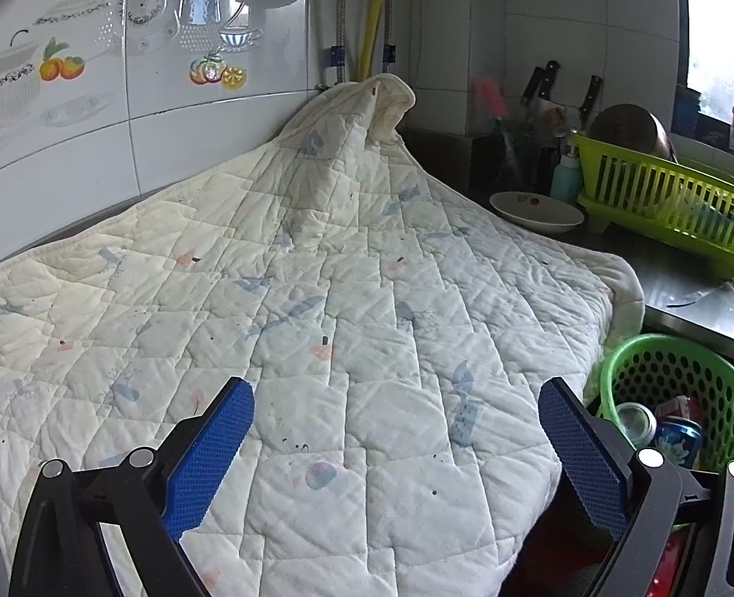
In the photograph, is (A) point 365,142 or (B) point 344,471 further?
(A) point 365,142

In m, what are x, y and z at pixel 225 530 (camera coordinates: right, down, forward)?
(-0.093, 0.148, 0.185)

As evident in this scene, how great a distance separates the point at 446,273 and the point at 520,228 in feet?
0.639

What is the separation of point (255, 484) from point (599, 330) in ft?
1.283

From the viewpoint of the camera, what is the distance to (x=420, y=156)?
82.4 centimetres

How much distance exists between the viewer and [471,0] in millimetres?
571

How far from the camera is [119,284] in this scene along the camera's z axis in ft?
1.290

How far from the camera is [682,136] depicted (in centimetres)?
57.5

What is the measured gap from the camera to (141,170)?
405 millimetres

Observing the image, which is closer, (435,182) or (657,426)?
(657,426)

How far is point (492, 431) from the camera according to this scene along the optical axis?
0.818ft

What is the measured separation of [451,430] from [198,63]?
21.56 inches

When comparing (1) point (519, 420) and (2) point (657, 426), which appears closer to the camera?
(1) point (519, 420)

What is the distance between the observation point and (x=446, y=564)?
16.8 cm

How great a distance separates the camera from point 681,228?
1.514ft

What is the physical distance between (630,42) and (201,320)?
3.462ft

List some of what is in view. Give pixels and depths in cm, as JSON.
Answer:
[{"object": "quilted cloth", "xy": [288, 323], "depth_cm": 36.7}]

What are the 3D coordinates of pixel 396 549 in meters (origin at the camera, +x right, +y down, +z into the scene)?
(0.014, 0.151, 0.180)
